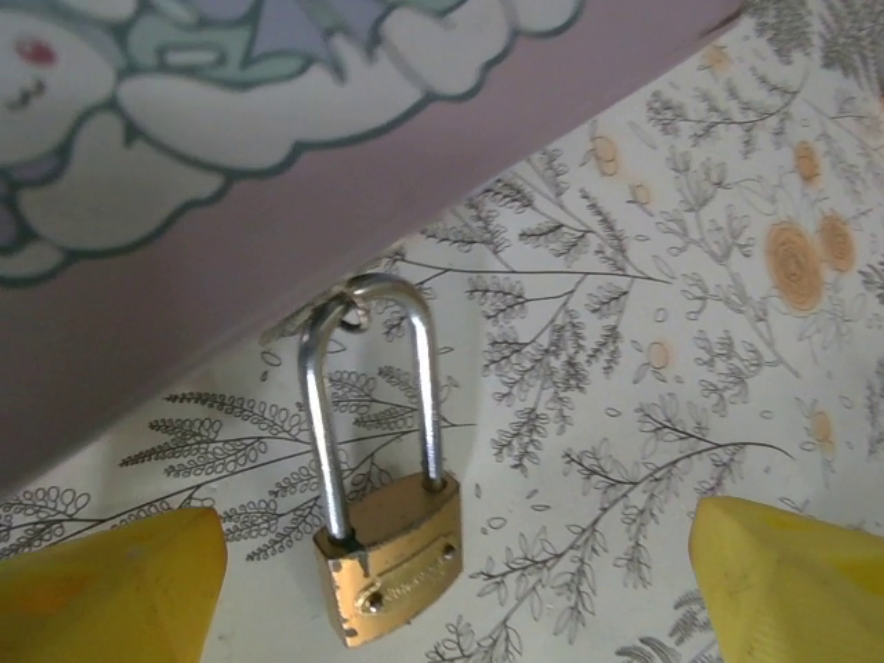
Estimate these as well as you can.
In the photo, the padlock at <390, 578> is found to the left of the gripper.
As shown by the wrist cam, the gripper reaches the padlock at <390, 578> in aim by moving down.
